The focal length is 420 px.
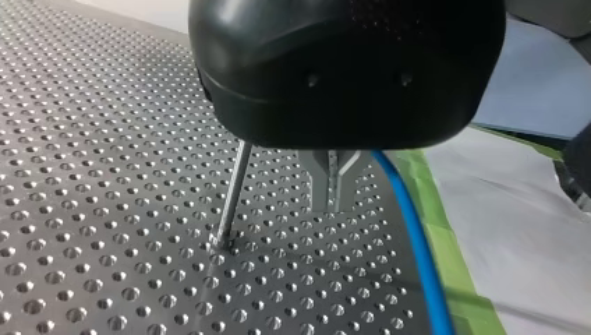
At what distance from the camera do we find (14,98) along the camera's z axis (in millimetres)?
366

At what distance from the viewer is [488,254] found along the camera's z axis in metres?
0.381

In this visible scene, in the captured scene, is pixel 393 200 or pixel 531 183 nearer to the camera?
pixel 393 200

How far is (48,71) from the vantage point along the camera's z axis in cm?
42.3

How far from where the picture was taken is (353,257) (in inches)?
12.36

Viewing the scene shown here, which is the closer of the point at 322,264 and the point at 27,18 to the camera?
the point at 322,264

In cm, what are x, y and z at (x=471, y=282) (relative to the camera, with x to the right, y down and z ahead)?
(13.4, 7.9, 33.1)

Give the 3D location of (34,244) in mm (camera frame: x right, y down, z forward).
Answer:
(-152, 37, 243)

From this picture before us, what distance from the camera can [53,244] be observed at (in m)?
0.245

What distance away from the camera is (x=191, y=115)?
1.434 ft

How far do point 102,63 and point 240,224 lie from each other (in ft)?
0.968

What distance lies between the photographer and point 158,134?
15.15 inches

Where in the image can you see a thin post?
[232,190]

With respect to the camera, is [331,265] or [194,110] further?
[194,110]

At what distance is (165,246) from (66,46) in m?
0.344

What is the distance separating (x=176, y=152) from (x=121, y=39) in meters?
0.280

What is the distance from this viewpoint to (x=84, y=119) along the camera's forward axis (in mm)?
367

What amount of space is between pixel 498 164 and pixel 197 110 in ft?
1.390

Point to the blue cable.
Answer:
[414, 237]
